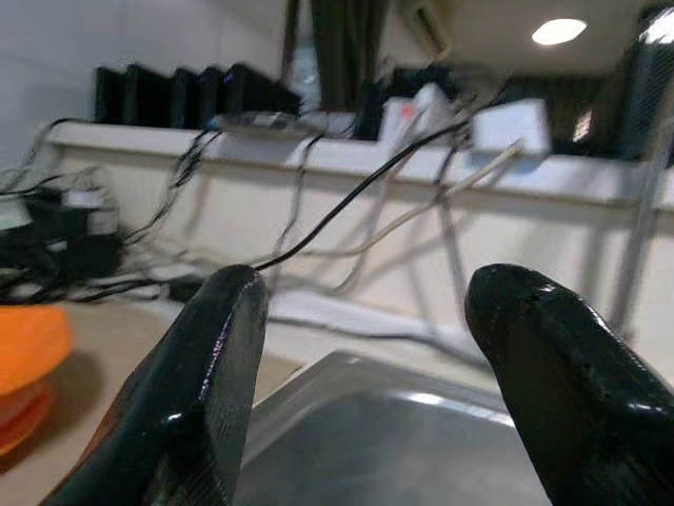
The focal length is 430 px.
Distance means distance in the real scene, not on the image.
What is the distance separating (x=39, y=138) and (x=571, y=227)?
2.847 feet

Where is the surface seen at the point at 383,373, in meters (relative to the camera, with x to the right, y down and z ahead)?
(0.048, 0.129, 0.441)

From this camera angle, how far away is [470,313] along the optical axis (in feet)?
0.338

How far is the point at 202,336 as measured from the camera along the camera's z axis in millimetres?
67

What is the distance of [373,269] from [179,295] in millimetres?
267

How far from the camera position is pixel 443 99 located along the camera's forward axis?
1.635 feet

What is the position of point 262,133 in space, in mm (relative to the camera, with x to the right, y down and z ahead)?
(-94, -145, 534)

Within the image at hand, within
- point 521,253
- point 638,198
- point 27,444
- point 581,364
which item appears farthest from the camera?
point 521,253

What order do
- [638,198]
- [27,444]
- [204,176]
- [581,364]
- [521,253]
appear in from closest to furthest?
1. [581,364]
2. [27,444]
3. [638,198]
4. [521,253]
5. [204,176]

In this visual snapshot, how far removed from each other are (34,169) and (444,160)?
0.730 m

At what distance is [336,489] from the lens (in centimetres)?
39.8

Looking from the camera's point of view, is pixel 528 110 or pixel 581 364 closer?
pixel 581 364

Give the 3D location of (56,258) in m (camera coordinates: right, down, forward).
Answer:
(-0.393, 0.014, 0.591)

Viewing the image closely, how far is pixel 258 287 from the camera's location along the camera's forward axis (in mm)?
93

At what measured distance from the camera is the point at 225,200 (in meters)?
0.620

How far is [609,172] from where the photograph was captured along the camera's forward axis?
1.309ft

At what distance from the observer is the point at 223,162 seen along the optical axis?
0.619 m

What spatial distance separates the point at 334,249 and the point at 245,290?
1.533ft

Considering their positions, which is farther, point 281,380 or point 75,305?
point 75,305

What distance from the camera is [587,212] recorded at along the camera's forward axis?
434 millimetres

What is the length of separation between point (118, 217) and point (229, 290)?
0.701m

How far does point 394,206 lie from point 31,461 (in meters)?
0.404

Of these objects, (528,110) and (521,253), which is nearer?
(528,110)
